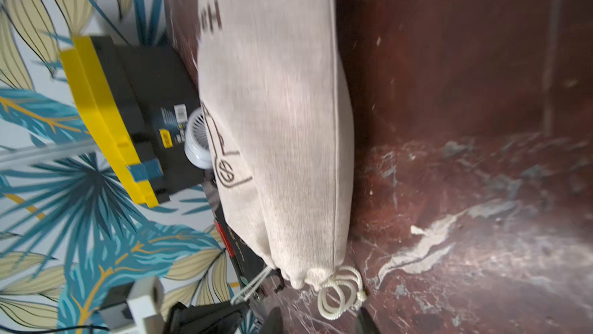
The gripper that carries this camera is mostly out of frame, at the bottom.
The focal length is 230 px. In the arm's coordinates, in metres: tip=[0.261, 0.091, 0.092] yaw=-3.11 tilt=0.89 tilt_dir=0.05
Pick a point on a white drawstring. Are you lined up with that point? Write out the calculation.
White drawstring: at (236, 301)
Going straight down, the gripper lands at: (425, 234)
Error right in the picture ≈ -0.176 m
Error up in the picture ≈ -0.171 m
Picture right, in the arm's axes = (cos(yaw), sin(yaw)) = (cos(-3.11), sin(-3.11)) = (-1.000, -0.032)
Picture up, in the arm's axes = (-sin(yaw), cos(yaw)) = (0.032, -1.000)
Move = error right * picture right + error up * picture up = -0.176 * (-1.000, -0.032) + (-0.171) * (0.032, -1.000) = (0.171, 0.177) m
Target = tip + move = (0.261, 0.091) + (0.171, 0.177) = (0.432, 0.268) m
Length of the move = sqrt(0.171^2 + 0.177^2) = 0.246 m
Lined up (within 0.02 m)? 0.246 >= 0.02, so no
